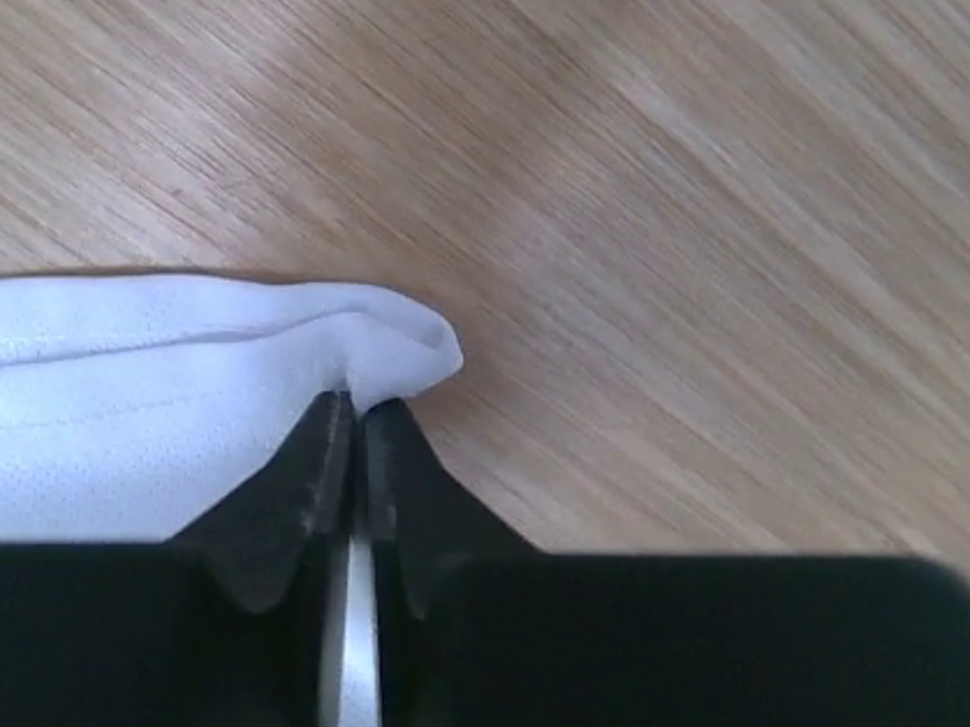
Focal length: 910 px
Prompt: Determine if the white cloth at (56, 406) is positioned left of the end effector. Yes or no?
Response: Yes.

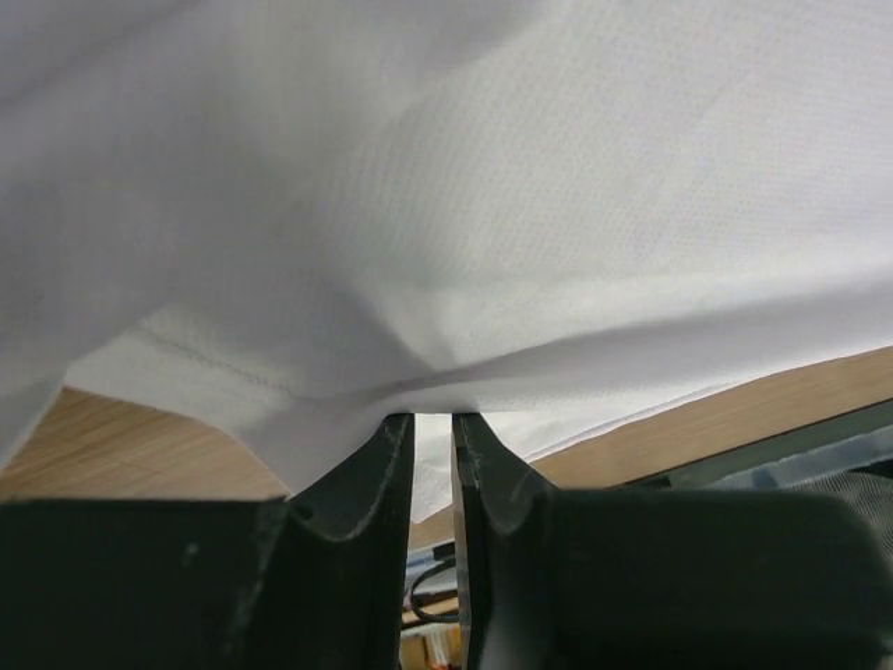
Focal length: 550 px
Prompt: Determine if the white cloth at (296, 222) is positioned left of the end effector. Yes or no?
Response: Yes.

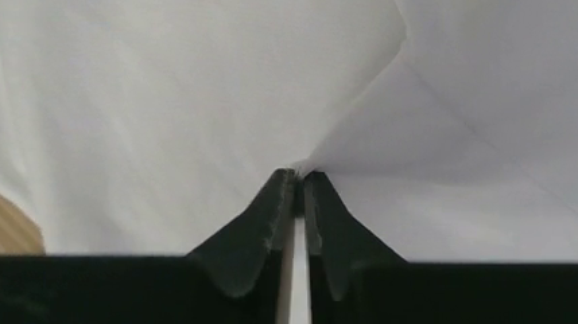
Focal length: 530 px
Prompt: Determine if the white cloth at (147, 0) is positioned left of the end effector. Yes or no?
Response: Yes.

